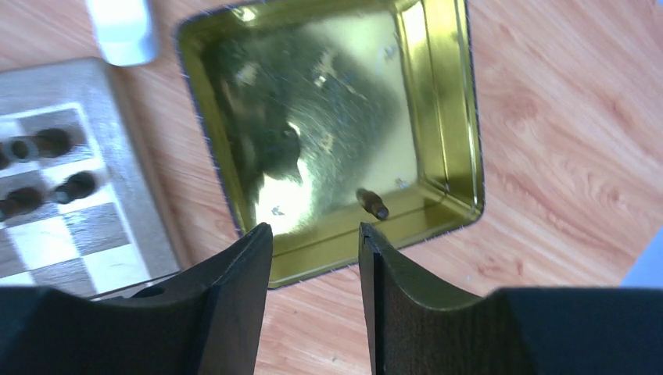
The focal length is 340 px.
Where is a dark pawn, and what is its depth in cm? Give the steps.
Pixel: (79, 187)
Edges: (53, 195), (94, 180)
Apparent span = sqrt((94 - 53)^2 + (195 - 180)^2) = 44 px
True span: about 2.5 cm
Depth = focal length * true span / apparent span = 340 * 2.5 / 44 = 19.3 cm
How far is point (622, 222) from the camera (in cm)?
35.3
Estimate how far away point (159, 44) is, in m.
0.217
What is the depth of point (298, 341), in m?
0.298
